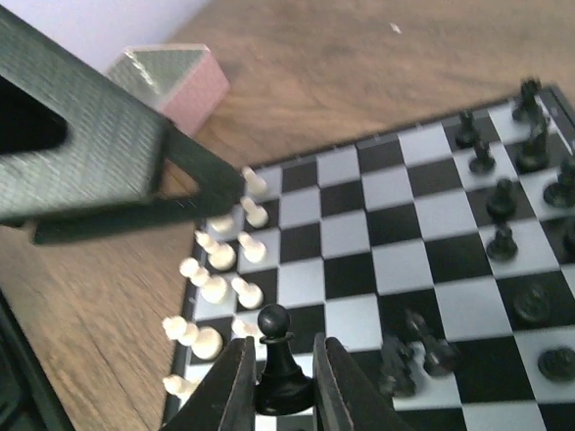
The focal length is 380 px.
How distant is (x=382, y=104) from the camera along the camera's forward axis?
0.35 m

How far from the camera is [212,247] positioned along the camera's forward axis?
0.885 ft

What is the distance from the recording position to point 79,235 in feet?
0.43

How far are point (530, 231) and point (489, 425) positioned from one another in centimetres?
10.8

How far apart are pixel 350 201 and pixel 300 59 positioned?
237mm

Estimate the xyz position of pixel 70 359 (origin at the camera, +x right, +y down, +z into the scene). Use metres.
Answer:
(-0.181, 0.120, 0.308)

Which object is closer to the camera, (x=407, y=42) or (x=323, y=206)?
(x=323, y=206)

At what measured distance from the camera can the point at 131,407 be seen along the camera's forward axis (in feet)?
0.86

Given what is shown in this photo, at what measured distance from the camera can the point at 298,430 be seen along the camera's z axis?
20.0 centimetres

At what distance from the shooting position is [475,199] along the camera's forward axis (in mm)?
243

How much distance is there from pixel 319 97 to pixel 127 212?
297mm

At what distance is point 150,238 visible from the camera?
1.175 feet

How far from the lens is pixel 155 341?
288mm

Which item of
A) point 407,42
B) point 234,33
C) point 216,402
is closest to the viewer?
point 216,402

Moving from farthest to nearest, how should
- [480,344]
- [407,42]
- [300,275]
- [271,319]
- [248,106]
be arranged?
[248,106], [407,42], [300,275], [480,344], [271,319]

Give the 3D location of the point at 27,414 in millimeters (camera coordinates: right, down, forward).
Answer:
(-204, 157, 289)

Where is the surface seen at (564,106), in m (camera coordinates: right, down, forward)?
(0.184, -0.073, 0.258)

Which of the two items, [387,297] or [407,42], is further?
[407,42]

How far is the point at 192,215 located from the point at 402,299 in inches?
5.80

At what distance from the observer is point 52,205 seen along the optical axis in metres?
0.07

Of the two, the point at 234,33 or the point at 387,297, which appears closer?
the point at 387,297

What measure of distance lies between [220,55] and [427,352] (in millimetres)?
465

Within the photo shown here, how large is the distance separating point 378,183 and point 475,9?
0.777 ft
